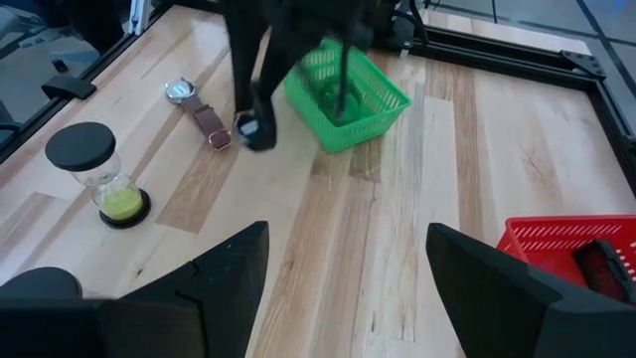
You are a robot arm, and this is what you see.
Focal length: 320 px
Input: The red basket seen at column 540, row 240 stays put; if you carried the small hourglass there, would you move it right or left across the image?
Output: right
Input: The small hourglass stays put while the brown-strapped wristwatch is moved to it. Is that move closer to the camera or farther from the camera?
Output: closer
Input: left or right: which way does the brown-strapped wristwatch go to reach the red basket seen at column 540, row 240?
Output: right
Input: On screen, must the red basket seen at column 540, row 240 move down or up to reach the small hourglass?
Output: up
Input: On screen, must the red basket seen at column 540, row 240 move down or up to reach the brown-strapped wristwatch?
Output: up
